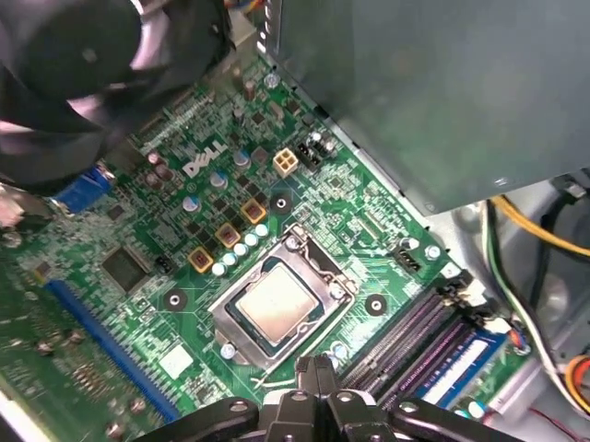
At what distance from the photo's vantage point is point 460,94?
0.12 m

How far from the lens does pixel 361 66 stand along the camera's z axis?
158 mm

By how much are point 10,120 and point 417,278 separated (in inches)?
7.53

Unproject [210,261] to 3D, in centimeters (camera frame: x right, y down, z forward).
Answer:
(-4.3, 1.8, 18.6)

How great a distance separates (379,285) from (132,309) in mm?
132

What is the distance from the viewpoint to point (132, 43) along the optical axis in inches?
4.34

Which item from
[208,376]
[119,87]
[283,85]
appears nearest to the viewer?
[119,87]

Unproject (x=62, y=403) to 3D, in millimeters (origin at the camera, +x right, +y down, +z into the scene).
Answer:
(-81, 62, 125)

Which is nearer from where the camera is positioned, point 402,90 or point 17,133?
point 17,133

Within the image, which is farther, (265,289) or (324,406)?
(265,289)

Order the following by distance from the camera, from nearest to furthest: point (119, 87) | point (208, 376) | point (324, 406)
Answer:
point (324, 406), point (119, 87), point (208, 376)

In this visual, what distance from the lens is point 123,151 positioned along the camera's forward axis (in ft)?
0.57

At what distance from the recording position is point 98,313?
18.6 centimetres

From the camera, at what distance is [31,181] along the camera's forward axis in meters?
0.12

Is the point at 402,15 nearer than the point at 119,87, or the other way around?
the point at 402,15

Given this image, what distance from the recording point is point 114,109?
14.3cm

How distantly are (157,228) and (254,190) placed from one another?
0.184ft

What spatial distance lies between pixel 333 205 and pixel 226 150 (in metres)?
0.07

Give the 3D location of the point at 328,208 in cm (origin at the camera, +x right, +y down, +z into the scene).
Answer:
(1.8, -0.9, 20.3)

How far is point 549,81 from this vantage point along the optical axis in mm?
98

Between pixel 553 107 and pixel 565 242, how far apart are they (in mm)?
93

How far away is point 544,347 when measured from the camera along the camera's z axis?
19.2cm

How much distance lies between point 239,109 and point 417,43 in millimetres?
100
